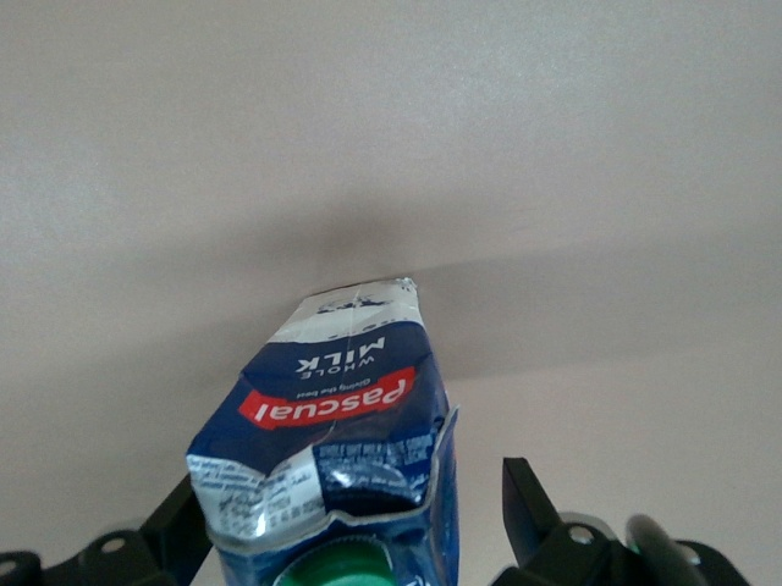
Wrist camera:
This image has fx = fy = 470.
If I want the fingers aimed exactly at the carton at [336, 416], how do I shift them without going forward? Round it. I'd say 0 inches left and 1 inch up.
